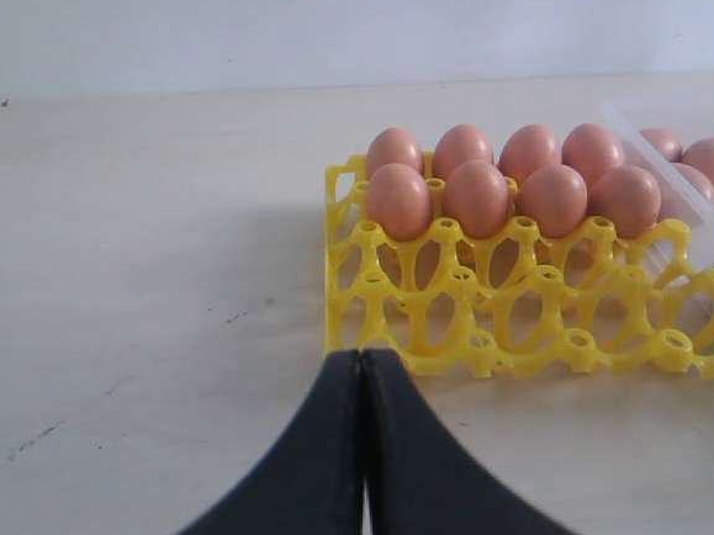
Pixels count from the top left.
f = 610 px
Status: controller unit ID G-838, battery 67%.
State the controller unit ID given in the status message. The controller unit ID is G-838.
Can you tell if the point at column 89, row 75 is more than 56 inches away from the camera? nope
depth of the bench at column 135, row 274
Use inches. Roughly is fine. 16 inches
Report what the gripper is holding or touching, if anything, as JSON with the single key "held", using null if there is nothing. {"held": null}
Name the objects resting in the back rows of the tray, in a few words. Reddish-brown eggs
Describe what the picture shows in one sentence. Reddish-brown eggs sit in the back rows of a yellow egg tray on a pale tabletop, with a whitish see-through container at the right and a dark gripper at the bottom.
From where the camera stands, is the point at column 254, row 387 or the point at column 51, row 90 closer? the point at column 254, row 387
